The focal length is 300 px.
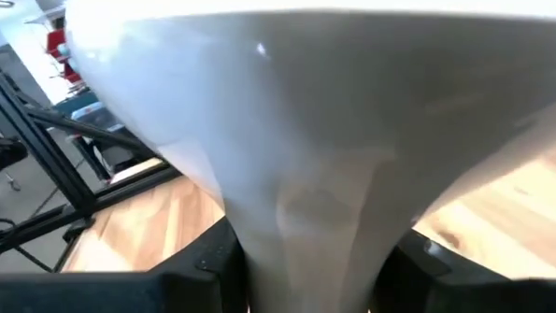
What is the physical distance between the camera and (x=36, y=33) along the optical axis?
104.52 inches

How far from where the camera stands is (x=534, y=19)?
0.124 ft

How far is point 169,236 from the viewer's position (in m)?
0.416

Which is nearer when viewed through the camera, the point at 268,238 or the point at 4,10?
the point at 268,238

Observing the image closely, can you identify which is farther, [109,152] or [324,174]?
[109,152]

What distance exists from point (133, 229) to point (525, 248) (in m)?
0.484

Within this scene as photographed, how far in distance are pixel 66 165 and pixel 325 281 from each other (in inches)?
23.99

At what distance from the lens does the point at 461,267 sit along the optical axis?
6.1 centimetres

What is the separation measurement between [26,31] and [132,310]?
362.7cm

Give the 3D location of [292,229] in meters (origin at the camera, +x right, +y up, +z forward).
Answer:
(0.003, -0.015, 0.060)

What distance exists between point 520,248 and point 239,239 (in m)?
0.274

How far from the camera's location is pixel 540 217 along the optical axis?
0.855ft

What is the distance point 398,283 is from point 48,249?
2.178ft

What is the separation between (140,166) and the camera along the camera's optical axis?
2.093 ft

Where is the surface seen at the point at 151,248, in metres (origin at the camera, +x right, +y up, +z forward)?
(-0.173, -0.125, 0.408)

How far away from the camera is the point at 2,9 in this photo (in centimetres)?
257.7

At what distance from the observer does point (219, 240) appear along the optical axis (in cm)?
7.1

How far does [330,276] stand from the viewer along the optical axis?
0.215 ft

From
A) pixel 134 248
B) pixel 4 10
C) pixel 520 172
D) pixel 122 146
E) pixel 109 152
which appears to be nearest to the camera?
pixel 520 172

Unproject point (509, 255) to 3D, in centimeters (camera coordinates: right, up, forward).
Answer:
(18.7, -8.0, 24.2)

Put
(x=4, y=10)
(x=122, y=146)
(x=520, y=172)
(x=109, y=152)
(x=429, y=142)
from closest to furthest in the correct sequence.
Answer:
(x=429, y=142)
(x=520, y=172)
(x=122, y=146)
(x=109, y=152)
(x=4, y=10)

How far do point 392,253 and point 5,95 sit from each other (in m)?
0.621

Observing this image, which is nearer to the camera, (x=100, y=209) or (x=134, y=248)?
(x=134, y=248)
